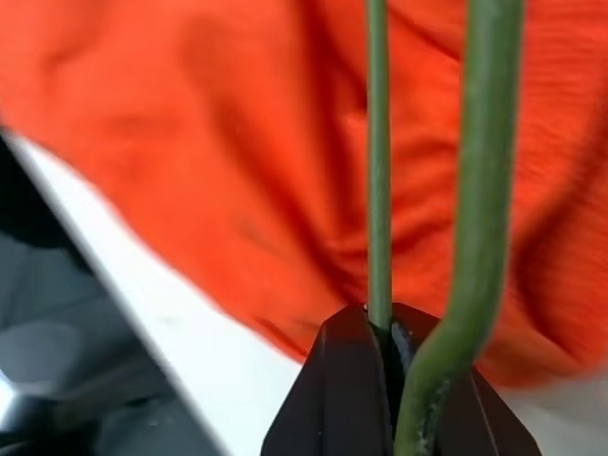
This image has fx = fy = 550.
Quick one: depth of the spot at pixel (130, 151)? 19.1 cm
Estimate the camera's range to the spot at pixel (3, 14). 23.8 cm
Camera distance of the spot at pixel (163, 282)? 18.1 cm
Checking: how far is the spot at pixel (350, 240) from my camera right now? 13.8 cm
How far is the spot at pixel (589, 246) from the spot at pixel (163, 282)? 12.5 cm
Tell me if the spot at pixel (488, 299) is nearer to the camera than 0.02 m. no
